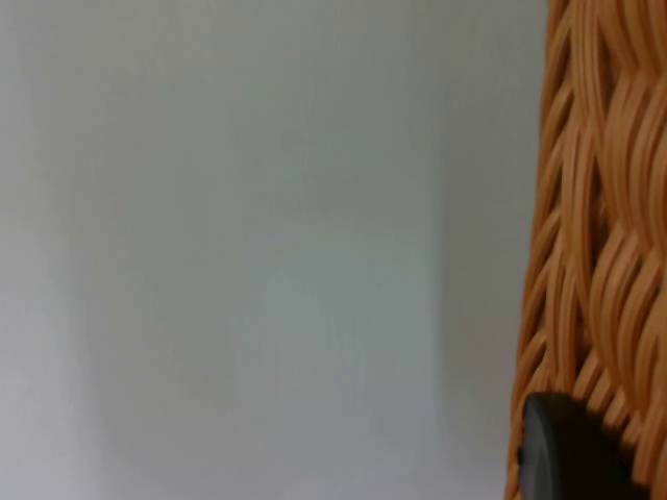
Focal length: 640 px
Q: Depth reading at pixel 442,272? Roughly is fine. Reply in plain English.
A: Around 29 centimetres.
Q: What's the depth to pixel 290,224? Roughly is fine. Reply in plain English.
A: I'd estimate 26 centimetres.
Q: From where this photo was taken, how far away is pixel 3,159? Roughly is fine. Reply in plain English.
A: That's 22 centimetres.
